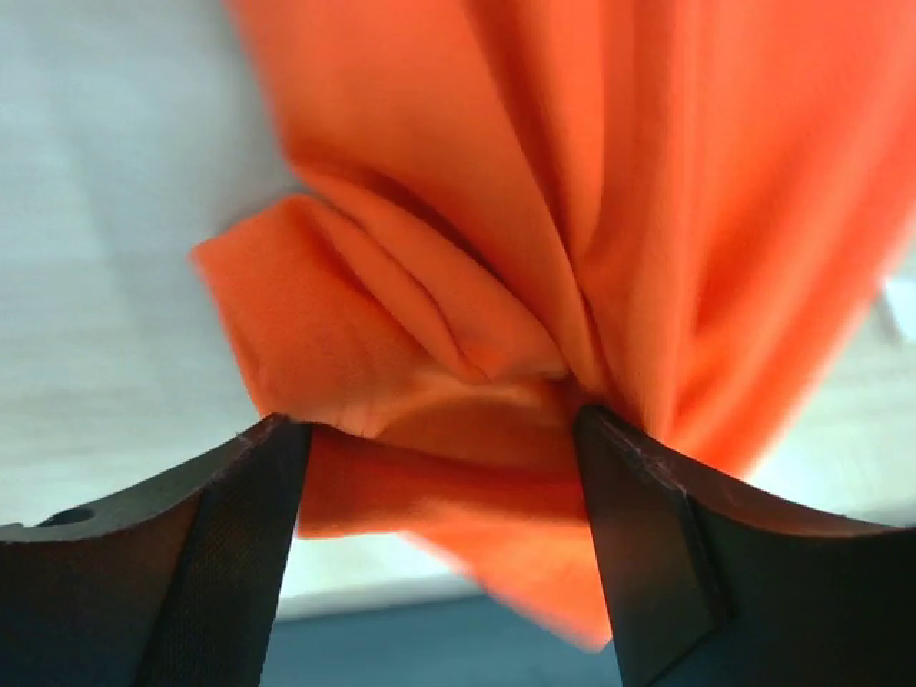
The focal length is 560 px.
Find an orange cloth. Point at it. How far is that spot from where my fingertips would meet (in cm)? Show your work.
Where the fingertips would meet: pixel (446, 415), depth ≈ 14.9 cm
Orange cloth: pixel (637, 206), depth ≈ 11.7 cm
Ahead = object depth - fingertip depth = 11.7 - 14.9 = -3.2 cm
Right of the fingertips ≈ 4.0 cm
Down from the fingertips ≈ -4.7 cm
Total distance = √(ahead² + right² + down²) = √((-3.2)² + 4.0² + (-4.7)²) = 7.0 cm
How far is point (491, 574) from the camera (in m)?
0.16
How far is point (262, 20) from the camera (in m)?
0.10
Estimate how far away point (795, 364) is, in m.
0.14
